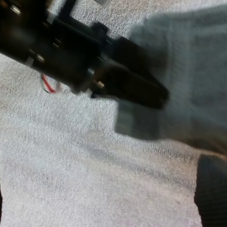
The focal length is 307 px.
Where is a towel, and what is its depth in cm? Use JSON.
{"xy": [195, 85], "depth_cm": 36.3}
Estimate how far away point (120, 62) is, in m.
0.279
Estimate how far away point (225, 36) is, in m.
0.366
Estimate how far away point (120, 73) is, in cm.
28.4
